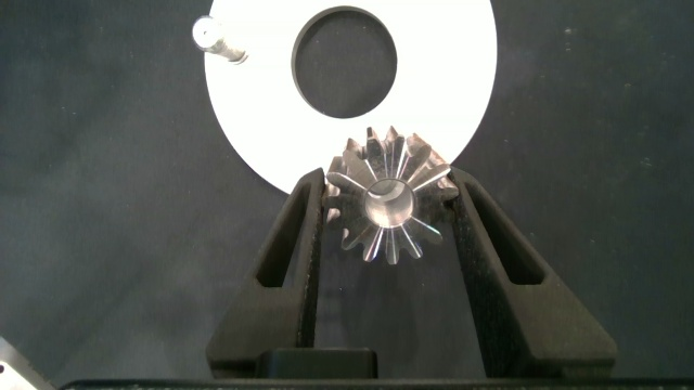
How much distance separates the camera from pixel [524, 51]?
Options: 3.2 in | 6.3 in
6.3 in
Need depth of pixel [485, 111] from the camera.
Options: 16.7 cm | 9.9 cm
16.7 cm
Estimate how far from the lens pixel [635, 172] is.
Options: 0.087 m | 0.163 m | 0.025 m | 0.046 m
0.163 m
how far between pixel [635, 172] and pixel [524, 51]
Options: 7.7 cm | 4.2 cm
7.7 cm
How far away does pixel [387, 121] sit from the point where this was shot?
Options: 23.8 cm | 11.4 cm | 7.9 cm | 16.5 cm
16.5 cm
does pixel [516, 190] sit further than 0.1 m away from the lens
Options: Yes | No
Yes
